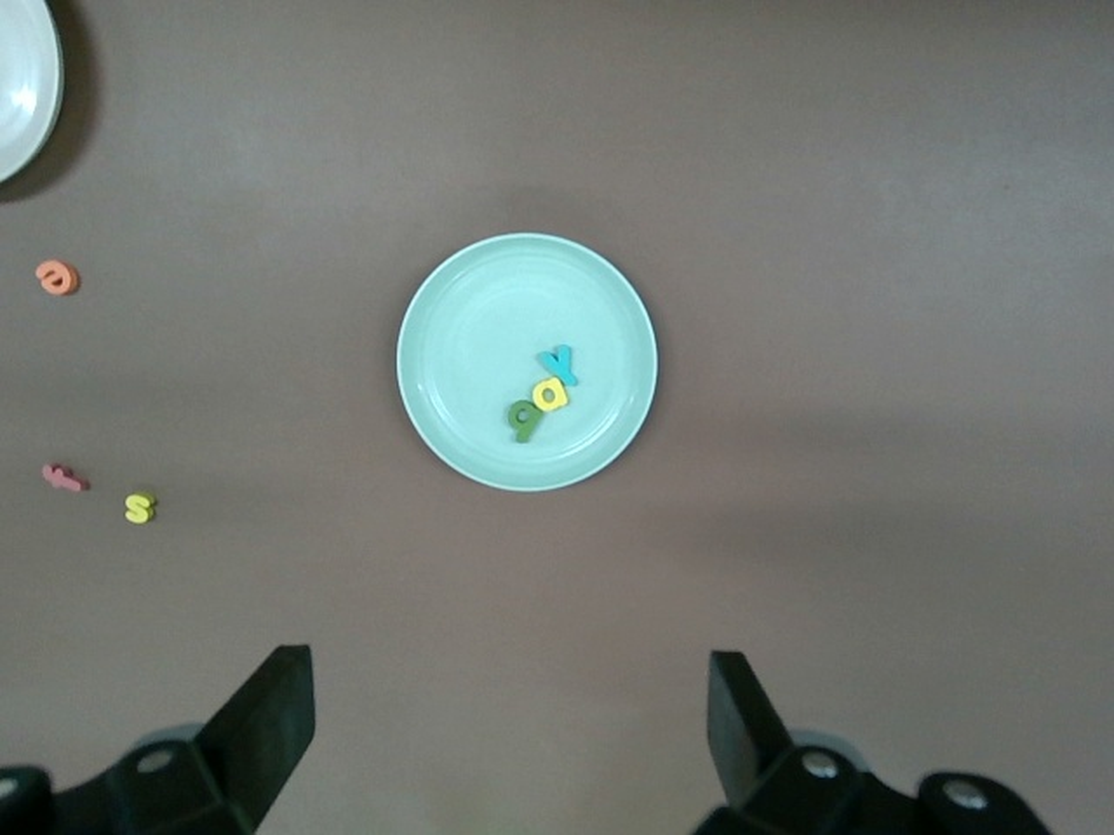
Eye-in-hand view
The mint green plate: how wide? Tell me briefly.
Around 199 millimetres, I'd say.
Estimate the camera's range to the mint green plate. Tell me briefly.
Estimated at 524 millimetres.
